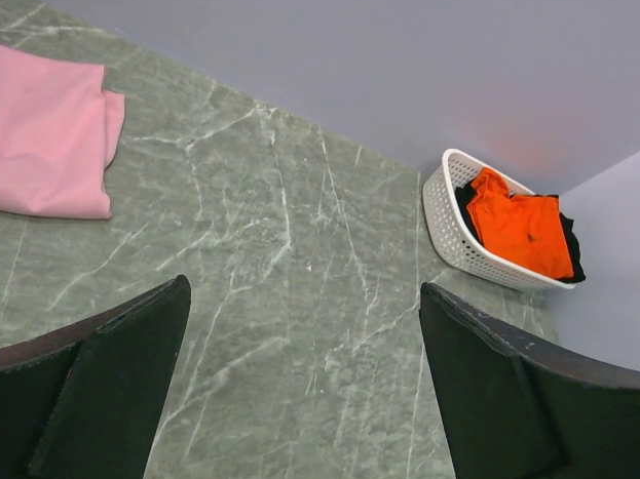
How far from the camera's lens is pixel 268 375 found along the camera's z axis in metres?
0.44

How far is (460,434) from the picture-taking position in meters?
0.11

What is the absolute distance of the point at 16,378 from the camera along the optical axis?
6.6cm

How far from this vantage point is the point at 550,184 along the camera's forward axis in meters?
0.89

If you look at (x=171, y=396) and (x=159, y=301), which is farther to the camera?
(x=171, y=396)

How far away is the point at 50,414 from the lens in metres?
0.07

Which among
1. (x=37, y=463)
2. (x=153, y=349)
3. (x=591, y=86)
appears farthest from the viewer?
(x=591, y=86)

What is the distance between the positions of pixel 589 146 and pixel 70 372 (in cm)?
94.9

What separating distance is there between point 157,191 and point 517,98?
0.60 meters

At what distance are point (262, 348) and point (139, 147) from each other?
28.3 cm

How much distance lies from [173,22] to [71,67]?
0.541 feet

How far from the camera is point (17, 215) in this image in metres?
0.38

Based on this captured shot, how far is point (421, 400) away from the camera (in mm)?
537

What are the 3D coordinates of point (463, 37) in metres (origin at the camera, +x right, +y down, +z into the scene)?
(0.212, -0.298, 0.589)

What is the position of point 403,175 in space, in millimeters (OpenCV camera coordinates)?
(161, -123, 781)

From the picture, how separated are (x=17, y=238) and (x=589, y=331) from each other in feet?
3.11

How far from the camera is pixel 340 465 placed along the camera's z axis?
0.43m

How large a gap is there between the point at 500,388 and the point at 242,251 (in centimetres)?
43.3

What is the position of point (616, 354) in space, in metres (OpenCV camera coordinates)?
(0.563, 0.218, 0.754)

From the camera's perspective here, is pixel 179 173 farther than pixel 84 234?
Yes

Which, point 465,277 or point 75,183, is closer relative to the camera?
point 75,183

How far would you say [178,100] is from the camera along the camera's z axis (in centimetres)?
55.5

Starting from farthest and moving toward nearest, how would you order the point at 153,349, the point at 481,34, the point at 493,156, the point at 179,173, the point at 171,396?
the point at 493,156
the point at 481,34
the point at 179,173
the point at 171,396
the point at 153,349
